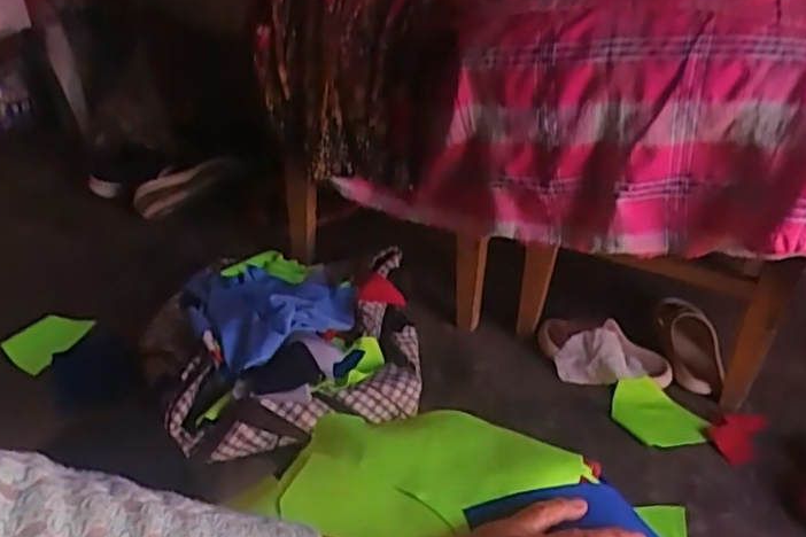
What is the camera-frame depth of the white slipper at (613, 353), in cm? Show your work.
Edge pixels: (543, 353), (663, 357)
Physical size across the line of sight ≈ 20.6 cm
Size in pixels = sqrt((663 - 543)^2 + (357 - 353)^2) = 120 px
Focal length ≈ 710 px
Distance from the camera = focal length * physical size / size in pixels = 710 * 20.6 / 120 = 121.9 cm
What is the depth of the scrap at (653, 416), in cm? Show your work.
Edge pixels: (618, 380), (701, 443)
Physical size across the line of sight ≈ 16.8 cm
Size in pixels = sqrt((701 - 618)^2 + (443 - 380)^2) = 104 px
Distance from the camera = focal length * physical size / size in pixels = 710 * 16.8 / 104 = 114.7 cm
